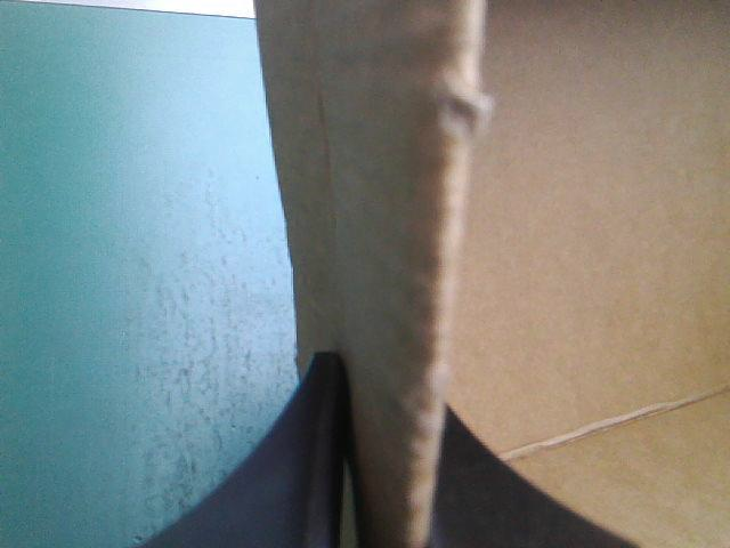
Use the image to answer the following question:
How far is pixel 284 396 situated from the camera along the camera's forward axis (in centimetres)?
36.1

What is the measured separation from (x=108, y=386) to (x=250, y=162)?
0.189m

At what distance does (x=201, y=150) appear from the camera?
0.432m

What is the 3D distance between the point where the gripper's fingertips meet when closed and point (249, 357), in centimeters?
26.1

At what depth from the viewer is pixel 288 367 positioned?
0.371 m

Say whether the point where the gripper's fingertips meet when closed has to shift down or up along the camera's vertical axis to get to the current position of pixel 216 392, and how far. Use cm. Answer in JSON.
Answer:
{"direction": "down", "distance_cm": 6.0}

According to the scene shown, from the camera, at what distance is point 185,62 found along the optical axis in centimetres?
46.9

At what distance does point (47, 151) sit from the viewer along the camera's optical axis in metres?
0.405

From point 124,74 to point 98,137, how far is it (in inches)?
2.53

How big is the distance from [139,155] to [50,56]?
0.116 metres

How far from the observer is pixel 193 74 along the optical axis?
18.30 inches

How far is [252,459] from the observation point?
7.9 cm

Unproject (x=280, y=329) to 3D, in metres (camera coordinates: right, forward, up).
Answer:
(-0.054, 0.381, -0.056)

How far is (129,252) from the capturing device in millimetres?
380

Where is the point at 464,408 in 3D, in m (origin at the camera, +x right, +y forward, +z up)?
(0.040, 0.219, -0.063)

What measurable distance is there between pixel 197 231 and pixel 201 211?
0.016 m

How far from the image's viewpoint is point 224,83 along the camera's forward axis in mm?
468

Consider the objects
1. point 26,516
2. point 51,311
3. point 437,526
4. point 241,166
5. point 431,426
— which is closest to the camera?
point 437,526

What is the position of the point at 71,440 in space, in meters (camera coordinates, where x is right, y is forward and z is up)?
(-0.163, 0.322, -0.110)

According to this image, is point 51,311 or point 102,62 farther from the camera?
point 102,62

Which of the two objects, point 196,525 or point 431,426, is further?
point 431,426

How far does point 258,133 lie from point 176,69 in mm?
87

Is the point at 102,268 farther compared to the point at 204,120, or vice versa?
the point at 204,120

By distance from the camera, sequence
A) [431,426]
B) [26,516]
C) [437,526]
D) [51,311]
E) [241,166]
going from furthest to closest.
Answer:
[241,166] > [51,311] > [26,516] > [431,426] > [437,526]

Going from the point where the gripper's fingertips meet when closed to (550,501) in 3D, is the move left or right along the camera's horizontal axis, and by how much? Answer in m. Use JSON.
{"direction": "right", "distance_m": 0.021}

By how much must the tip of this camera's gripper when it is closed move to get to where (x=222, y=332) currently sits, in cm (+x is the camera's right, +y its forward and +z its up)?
(-9.2, 25.0, -2.5)

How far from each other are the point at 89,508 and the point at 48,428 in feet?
0.166
